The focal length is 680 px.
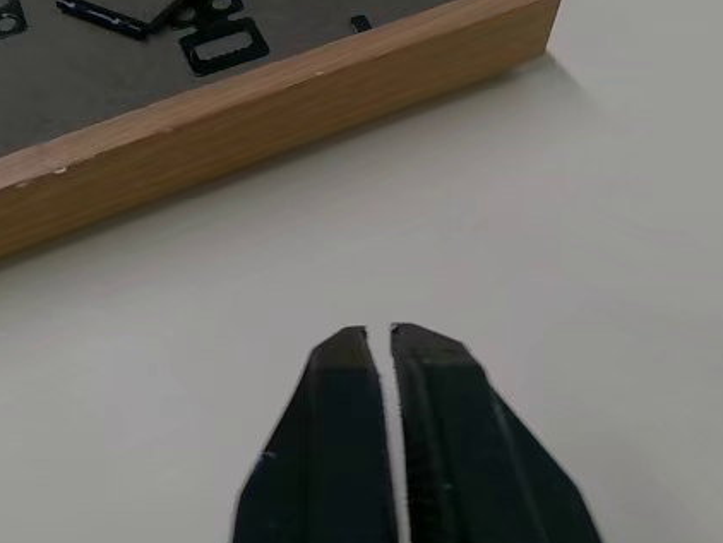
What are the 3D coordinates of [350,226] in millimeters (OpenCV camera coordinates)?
(-3, -11, 172)

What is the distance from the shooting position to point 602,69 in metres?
0.201

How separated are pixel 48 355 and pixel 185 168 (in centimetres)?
5.7

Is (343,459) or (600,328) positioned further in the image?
(600,328)

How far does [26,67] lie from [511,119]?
13.2cm

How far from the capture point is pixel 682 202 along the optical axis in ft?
0.584

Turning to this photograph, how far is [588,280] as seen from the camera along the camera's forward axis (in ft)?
0.544

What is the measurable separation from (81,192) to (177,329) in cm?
4.2

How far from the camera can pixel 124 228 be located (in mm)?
171

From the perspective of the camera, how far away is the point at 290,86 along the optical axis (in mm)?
166

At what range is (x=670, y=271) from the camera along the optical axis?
16.8 centimetres

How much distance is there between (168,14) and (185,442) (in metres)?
0.117

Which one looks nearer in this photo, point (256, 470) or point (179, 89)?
point (256, 470)

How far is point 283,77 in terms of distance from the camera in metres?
0.167

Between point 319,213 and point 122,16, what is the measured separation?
79mm

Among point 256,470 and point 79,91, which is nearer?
point 256,470

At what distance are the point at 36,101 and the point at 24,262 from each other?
0.135ft

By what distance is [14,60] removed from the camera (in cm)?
17.4

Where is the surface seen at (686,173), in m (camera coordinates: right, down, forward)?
(0.085, -0.026, 0.183)

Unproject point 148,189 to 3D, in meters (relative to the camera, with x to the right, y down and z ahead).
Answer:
(-0.055, -0.021, 0.169)

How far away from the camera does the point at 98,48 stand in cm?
17.7
